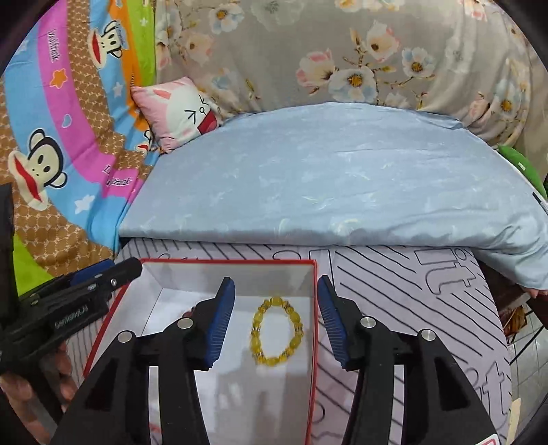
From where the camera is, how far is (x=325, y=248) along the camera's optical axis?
0.954 ft

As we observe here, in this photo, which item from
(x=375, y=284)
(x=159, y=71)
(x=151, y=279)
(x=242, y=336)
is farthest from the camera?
(x=159, y=71)

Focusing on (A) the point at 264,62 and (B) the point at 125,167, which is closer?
(B) the point at 125,167

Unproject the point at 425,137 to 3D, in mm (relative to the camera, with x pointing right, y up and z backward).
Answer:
(512, 317, -537)

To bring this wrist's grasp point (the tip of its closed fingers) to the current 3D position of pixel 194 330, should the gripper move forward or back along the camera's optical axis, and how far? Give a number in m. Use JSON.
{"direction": "back", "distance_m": 0.057}

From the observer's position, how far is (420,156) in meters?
0.42

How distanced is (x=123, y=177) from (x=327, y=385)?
2.140 ft

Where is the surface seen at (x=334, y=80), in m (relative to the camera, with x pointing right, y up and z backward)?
(0.258, 0.656, -0.733)

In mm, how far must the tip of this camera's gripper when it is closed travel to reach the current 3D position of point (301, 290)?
112

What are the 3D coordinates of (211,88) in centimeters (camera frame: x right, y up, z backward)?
(-31.0, 69.0, -83.4)

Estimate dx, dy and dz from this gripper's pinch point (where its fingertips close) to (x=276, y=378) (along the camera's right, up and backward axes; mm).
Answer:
(0, -107, -41)

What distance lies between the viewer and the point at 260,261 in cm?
21.4

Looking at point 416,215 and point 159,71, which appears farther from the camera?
point 159,71

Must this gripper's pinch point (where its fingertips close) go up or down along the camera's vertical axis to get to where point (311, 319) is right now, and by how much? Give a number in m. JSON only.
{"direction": "down", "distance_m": 0.061}

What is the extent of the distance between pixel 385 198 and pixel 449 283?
168 mm

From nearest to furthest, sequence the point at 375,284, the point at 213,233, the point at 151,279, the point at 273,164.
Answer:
the point at 375,284
the point at 151,279
the point at 213,233
the point at 273,164

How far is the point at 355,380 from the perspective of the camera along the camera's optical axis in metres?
0.15

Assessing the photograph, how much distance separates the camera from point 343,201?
314 mm

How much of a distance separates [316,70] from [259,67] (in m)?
0.25

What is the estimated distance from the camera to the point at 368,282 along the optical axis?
0.776ft

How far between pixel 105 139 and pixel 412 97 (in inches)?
48.51

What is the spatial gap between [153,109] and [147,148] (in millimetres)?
206

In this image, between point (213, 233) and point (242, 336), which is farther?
point (213, 233)

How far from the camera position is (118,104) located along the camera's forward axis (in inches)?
19.92

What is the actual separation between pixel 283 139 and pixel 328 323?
1.934ft

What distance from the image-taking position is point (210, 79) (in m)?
0.80

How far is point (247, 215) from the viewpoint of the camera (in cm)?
32.5
